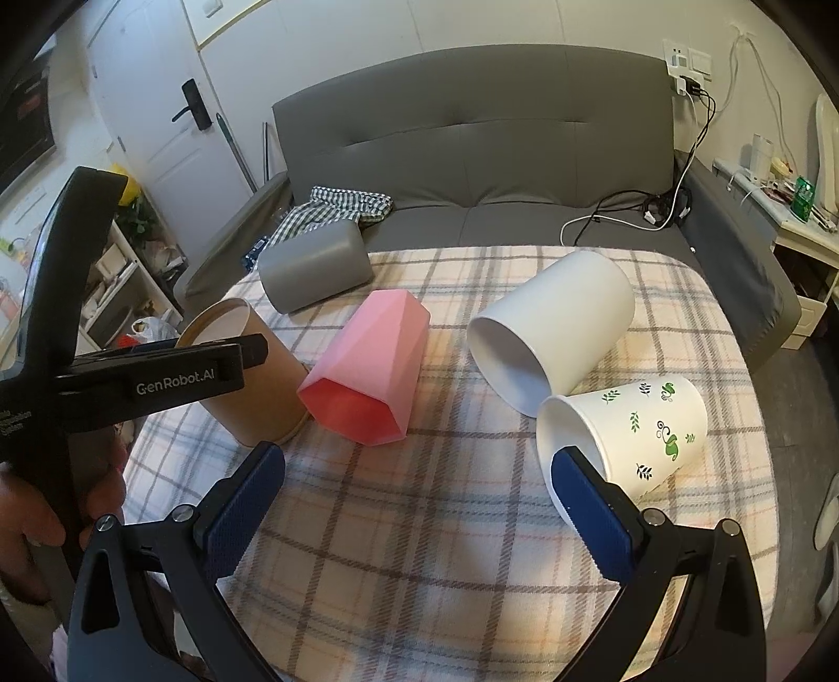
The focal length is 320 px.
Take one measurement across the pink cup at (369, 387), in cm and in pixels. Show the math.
Real span: about 10.4 cm
Edge pixels: (337, 432), (426, 310)
Span in pixels = sqrt((426 - 337)^2 + (432 - 310)^2) = 151 px
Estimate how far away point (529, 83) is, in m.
0.54
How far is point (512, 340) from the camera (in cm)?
20.4
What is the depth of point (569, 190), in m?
0.69
